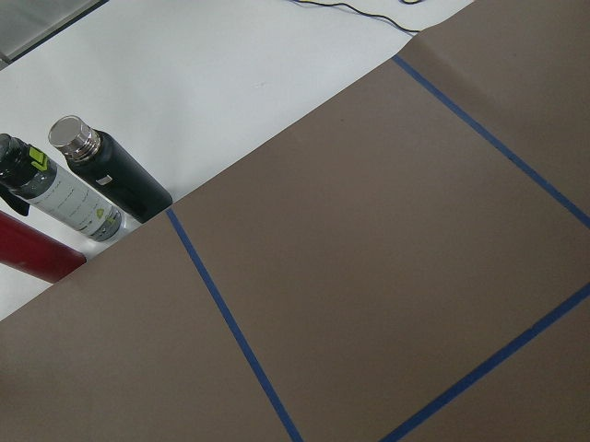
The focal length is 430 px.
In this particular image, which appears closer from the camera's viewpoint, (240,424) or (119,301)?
(240,424)

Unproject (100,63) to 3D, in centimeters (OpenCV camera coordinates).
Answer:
(-42.4, -34.9, 93.4)

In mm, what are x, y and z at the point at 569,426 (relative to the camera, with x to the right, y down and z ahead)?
(264, 196, 410)

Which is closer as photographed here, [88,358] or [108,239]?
[88,358]

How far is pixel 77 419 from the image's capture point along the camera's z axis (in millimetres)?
518

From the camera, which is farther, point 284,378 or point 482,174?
point 482,174

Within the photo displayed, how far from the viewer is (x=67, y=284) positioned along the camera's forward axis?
1.963ft

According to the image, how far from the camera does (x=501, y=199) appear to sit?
515mm

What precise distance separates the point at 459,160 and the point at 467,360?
0.246 meters

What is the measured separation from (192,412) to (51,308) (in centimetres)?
25.8

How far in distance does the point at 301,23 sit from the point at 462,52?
36.5cm

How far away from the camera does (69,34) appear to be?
3.283ft

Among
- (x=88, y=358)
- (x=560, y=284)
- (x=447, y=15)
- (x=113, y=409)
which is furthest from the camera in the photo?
(x=447, y=15)

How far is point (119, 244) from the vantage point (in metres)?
0.603

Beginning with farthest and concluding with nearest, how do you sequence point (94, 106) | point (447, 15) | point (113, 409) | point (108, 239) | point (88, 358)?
point (94, 106) > point (447, 15) > point (108, 239) > point (88, 358) > point (113, 409)

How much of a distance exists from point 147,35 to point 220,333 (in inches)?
28.65

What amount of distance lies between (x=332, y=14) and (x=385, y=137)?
402 millimetres

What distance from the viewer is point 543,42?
594 millimetres

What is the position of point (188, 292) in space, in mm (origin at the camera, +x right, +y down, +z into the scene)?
(-138, 89, 555)

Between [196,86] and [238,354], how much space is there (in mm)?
560

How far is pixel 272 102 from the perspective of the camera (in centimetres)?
78.9

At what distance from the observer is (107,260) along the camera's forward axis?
600 mm

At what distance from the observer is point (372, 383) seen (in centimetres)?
46.4
